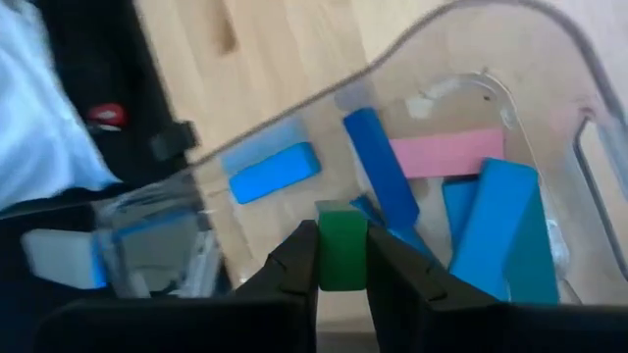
Q1. Sweeping upward from the bottom border of the picture, would the green block seen at [343, 226] be reached after the pink bar?
A1. No.

Q2. If the photo is trimmed a little at a time from the bottom, which of the pink bar or the green block seen at [343, 226] gets cut off first?
A2. The green block.

Q3. Starting from the middle of the photo, should the arm slide left or right to touch the pink bar?
A3. Right.

Q4. To look directly at the pink bar, should a person sharing the camera's viewpoint turn right or left?
A4. Right.

